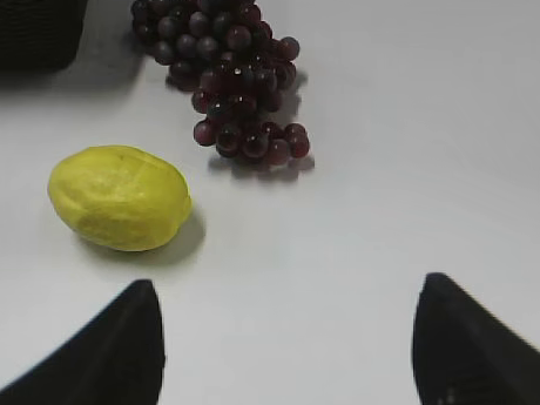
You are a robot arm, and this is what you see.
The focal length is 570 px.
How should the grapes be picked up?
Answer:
Grip the bunch gently so that the grapes aren't crushed or pulled off.
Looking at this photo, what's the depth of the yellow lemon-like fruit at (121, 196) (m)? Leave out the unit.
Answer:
0.353
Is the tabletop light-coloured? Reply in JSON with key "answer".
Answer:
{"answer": "yes"}
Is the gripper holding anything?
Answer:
No, there is nothing between its fingers.
